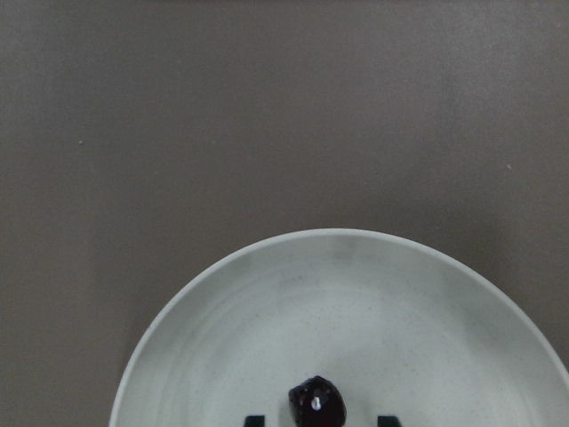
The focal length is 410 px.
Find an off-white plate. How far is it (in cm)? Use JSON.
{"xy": [420, 342], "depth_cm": 18.9}
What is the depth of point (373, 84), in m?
0.21
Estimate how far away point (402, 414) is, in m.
0.19
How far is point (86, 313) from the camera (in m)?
0.22
